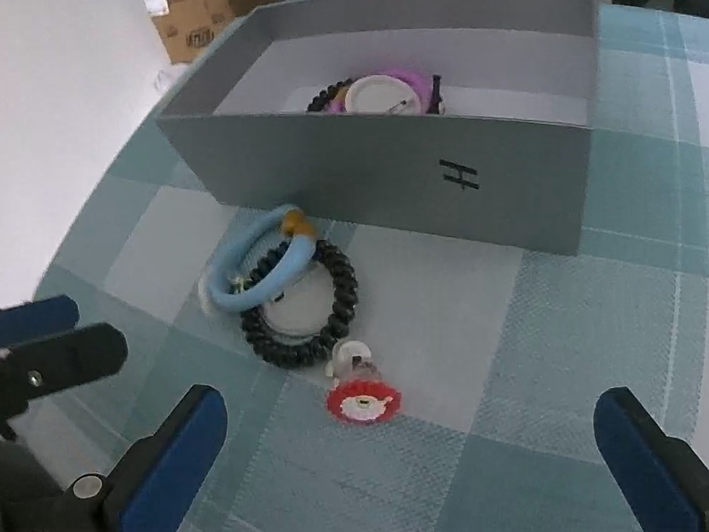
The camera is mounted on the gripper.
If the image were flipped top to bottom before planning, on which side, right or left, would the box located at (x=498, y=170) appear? right
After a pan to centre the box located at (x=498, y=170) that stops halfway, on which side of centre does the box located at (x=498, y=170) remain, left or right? right
